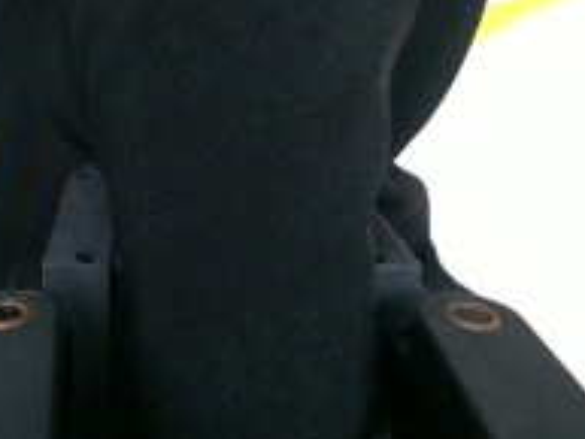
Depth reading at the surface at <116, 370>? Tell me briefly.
Depth: 0.078 meters.

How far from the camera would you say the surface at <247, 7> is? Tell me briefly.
I'd say 0.067 meters.

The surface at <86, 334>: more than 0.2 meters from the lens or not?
No.

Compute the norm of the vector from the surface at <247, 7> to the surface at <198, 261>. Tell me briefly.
The distance is about 0.027 meters.

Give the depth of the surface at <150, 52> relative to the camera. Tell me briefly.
The depth is 0.069 meters.

